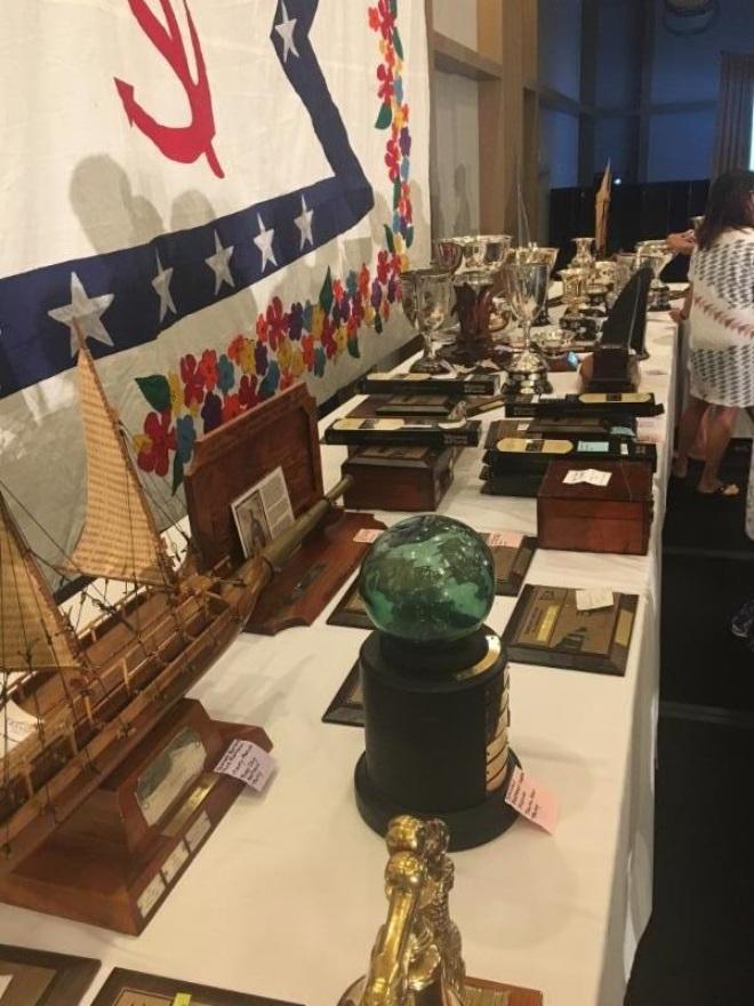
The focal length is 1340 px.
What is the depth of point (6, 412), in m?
1.882
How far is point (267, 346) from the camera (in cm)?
264.0
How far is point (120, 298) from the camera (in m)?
2.100
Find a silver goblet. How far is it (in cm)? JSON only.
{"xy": [527, 311], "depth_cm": 307.5}
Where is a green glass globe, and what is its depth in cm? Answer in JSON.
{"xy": [428, 580], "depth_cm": 137.8}
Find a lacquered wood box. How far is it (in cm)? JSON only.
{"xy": [596, 509], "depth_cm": 196.9}
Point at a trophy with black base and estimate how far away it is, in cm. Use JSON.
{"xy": [433, 685], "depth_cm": 138.8}
